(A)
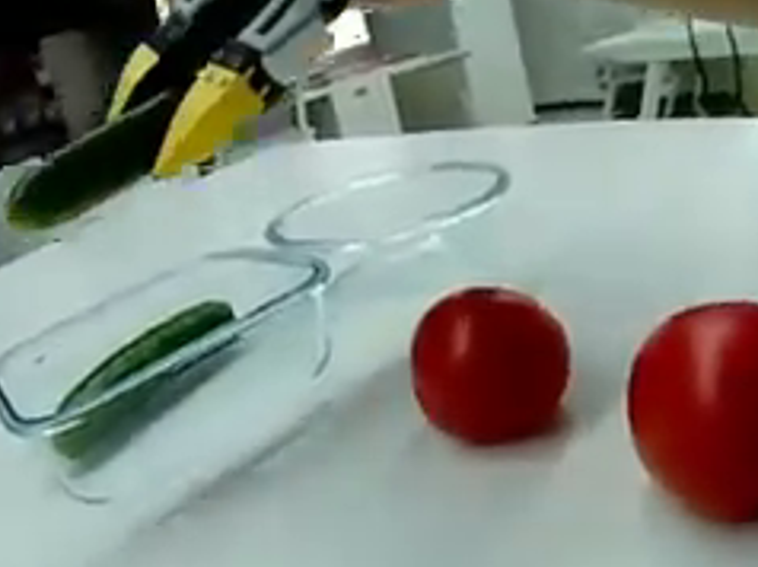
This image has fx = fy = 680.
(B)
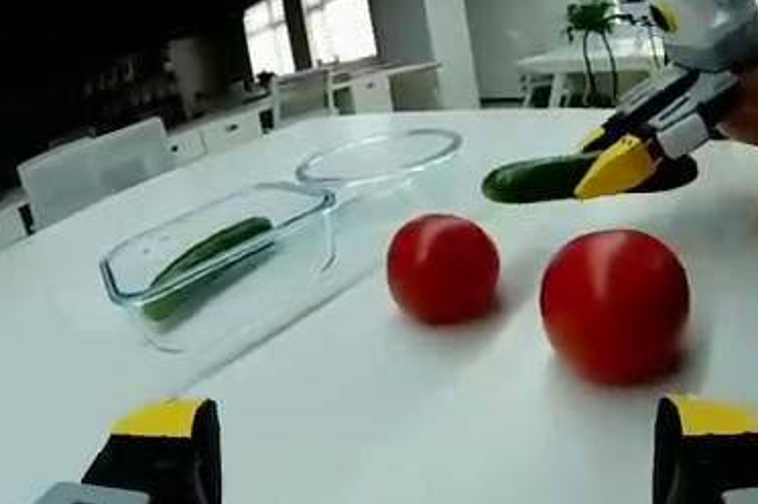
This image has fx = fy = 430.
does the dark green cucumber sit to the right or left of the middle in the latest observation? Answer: right
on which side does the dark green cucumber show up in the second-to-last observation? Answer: left
